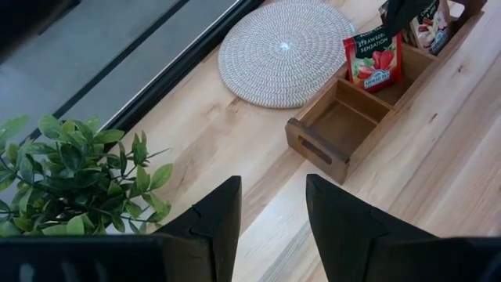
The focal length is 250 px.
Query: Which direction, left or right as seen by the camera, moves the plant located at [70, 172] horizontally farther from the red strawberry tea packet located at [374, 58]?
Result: left
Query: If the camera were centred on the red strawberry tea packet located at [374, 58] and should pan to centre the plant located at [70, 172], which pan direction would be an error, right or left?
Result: right
